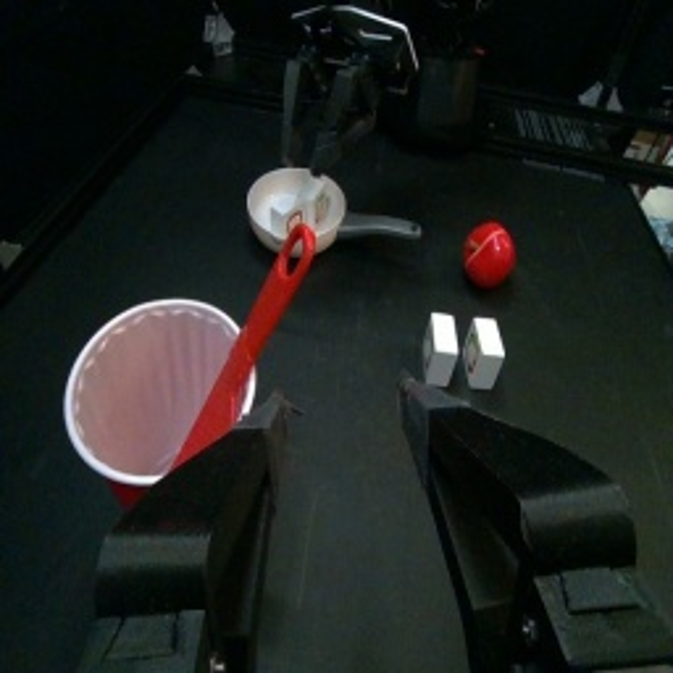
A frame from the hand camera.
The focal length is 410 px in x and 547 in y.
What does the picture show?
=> Dark gripper jaws reach over a black surface holding a cup, a red-handled utensil, a small pan, white blocks and a round red object.
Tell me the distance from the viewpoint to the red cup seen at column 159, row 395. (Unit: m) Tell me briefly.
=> I'd estimate 0.261 m.
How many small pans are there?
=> There is one small pan.
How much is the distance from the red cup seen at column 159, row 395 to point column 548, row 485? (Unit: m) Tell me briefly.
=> The distance is about 0.244 m.
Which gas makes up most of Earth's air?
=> Nitrogen
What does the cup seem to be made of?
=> Plastic
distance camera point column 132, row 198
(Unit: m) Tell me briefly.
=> Looks like 0.526 m.
